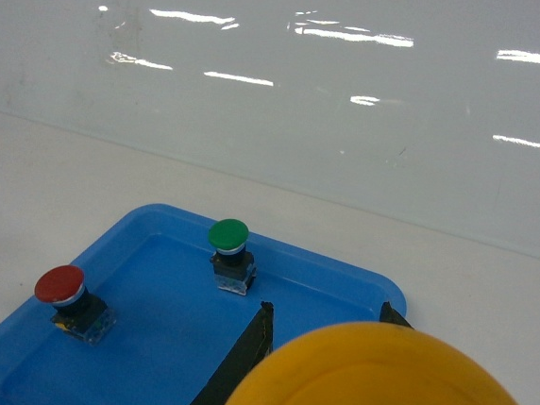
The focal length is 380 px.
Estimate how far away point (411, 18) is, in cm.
40.6
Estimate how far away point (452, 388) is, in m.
0.064
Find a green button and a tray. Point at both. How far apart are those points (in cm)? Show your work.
Green button: at (228, 234), depth ≈ 34.7 cm
Tray: at (57, 393), depth ≈ 31.7 cm
Difference in the image plane ≈ 19.5 cm
Depth difference = 34.7 − 31.7 = 3.0 cm
Straight-line distance = √(difference in the image plane² + depth difference²) = √(19.5² + 3.0²) = 19.7 cm
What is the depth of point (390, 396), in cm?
6.3
